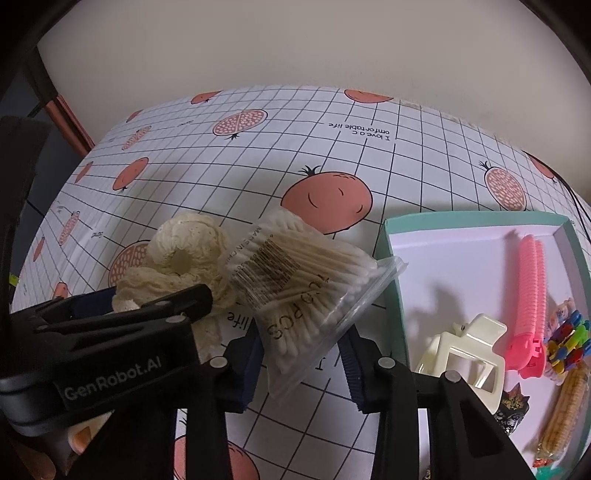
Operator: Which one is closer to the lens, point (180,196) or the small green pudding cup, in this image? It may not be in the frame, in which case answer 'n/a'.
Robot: n/a
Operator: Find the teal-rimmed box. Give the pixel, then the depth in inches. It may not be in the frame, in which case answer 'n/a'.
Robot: (443,261), 5.2 in
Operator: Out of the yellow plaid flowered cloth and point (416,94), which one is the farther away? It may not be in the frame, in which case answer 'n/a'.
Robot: n/a
